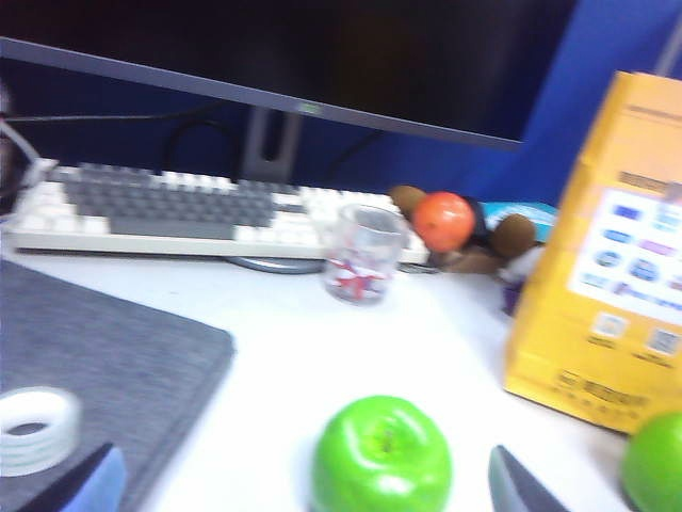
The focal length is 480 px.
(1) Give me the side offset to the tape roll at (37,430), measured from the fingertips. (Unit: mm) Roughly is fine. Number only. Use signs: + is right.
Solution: -155
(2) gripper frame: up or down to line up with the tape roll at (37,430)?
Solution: down
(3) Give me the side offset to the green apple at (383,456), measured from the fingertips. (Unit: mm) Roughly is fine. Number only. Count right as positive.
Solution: 25
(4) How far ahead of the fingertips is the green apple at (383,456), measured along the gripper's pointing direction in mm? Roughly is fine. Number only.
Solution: 103
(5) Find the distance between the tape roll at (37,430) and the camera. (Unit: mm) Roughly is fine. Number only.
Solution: 253
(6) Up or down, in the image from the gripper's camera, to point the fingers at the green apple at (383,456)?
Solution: down
